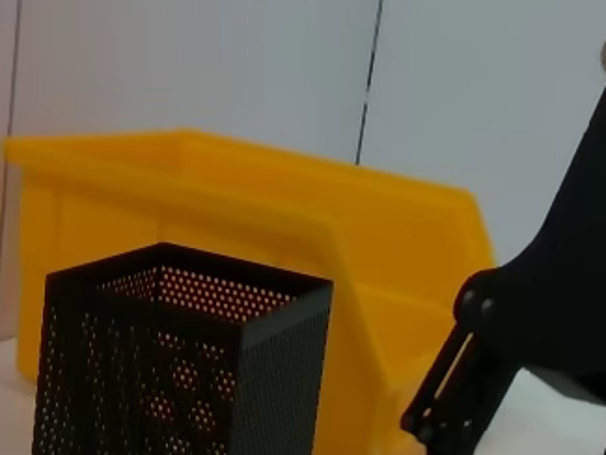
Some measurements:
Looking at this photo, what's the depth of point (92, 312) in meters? 0.353 m.
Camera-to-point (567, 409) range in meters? 0.633 m.
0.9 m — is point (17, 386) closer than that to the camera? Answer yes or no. Yes.
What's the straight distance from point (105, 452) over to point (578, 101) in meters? 0.601 m.
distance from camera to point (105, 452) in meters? 0.359 m.
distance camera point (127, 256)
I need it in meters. 0.400 m.
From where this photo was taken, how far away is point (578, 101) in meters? 0.867 m.
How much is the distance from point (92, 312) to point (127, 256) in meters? 0.050 m.
